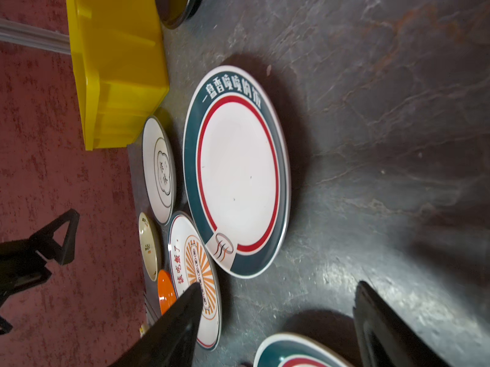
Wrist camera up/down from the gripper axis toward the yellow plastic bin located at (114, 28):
up
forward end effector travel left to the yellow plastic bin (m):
0.267
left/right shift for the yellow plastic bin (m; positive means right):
-0.209
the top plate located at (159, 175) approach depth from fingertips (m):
0.291
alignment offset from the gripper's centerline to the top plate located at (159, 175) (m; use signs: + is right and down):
[-0.214, 0.082]
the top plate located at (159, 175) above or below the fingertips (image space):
above
